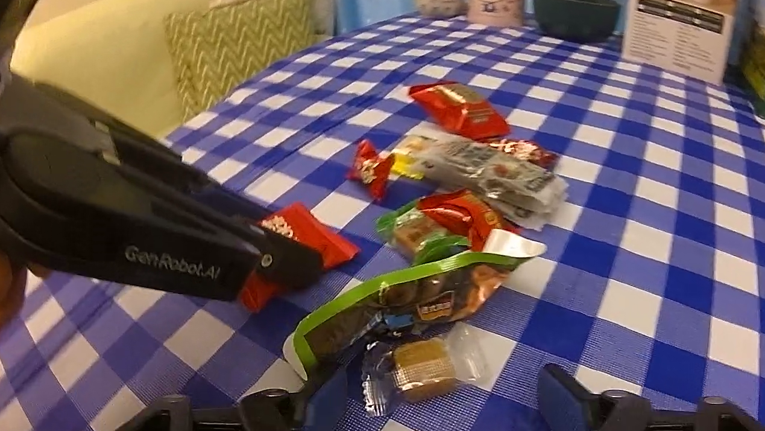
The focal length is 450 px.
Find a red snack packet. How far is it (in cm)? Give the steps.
Position in the image: (454, 106)
Endpoints: (444, 128), (474, 91)
Size in the image = √((474 − 444)² + (128 − 91)²) = 48 px
Physical size ≈ 3.4 cm
Depth = focal length × physical size ÷ size in the image = 450 × 3.4 ÷ 48 = 31.9 cm
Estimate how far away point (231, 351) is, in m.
0.180
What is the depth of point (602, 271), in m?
0.212
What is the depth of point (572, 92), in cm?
37.7
